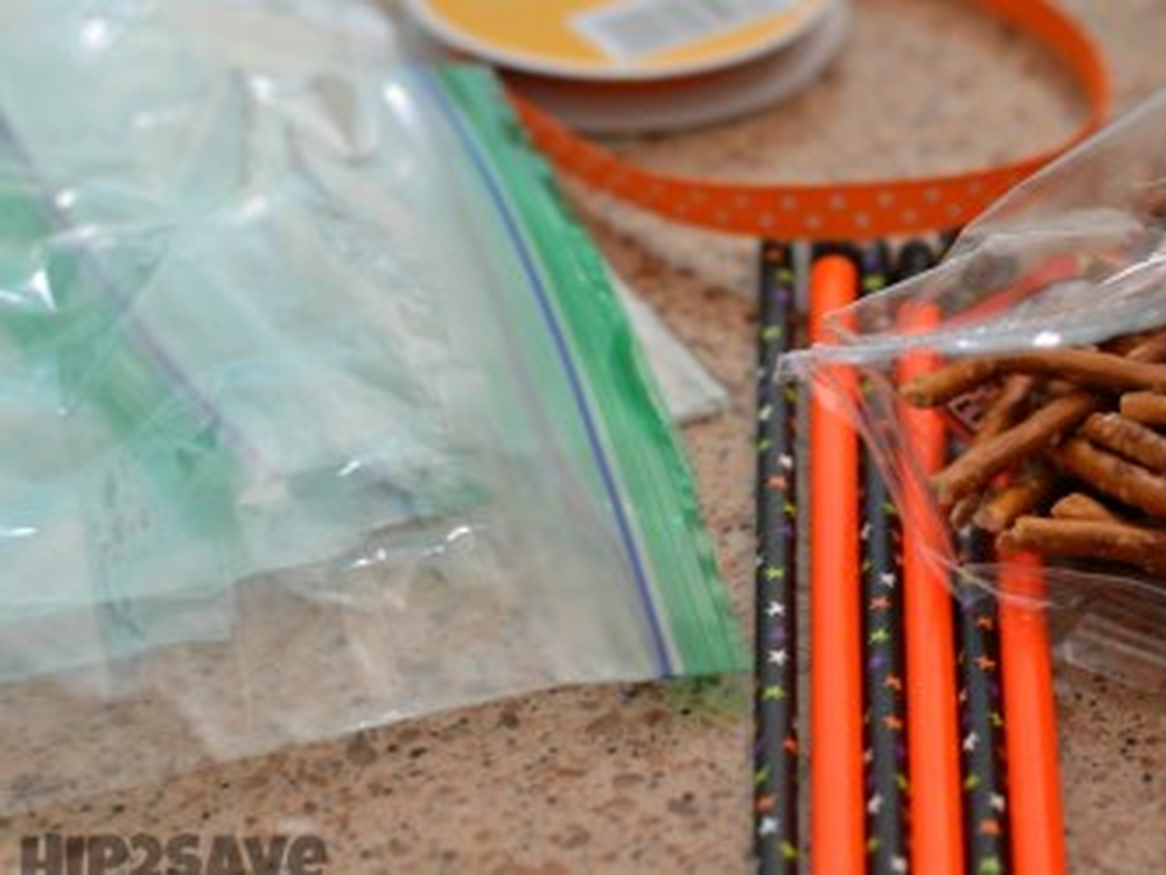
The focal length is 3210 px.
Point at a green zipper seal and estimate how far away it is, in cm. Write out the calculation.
Location: (614, 390)
Endpoints: (481, 68), (726, 670)
Size in the image = sqrt((726 - 481)**2 + (670 - 68)**2) = 650 px
Actual size ~ 10.4 cm
Depth = focal length * actual size / size in the image = 3210 * 10.4 / 650 = 51.4 cm
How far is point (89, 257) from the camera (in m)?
0.537
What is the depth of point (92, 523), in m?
0.486
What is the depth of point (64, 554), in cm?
48.1
